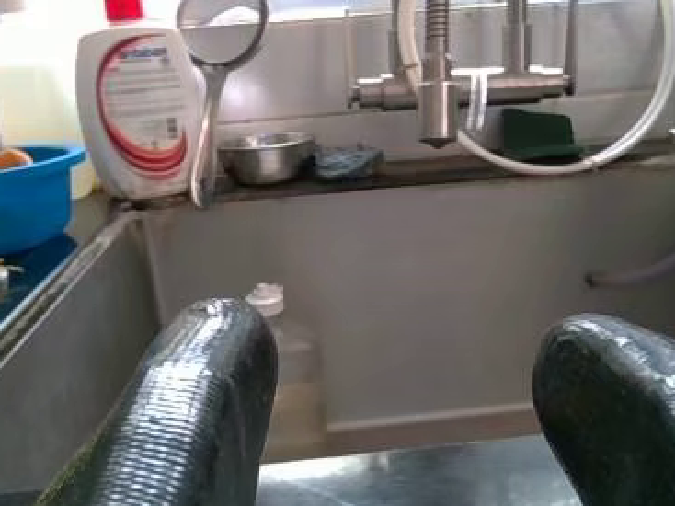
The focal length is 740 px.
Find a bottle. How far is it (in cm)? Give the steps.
Pixel: (138, 92)
Opposite edges: (76, 70), (194, 70)
Apparent size = 194 - 76 = 118 px
Physical size: about 8.6 cm
Distance from the camera = focal length * physical size / apparent size = 740 * 8.6 / 118 = 53.9 cm
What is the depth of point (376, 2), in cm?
67.9
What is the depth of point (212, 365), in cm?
7.7
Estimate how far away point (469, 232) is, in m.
0.610
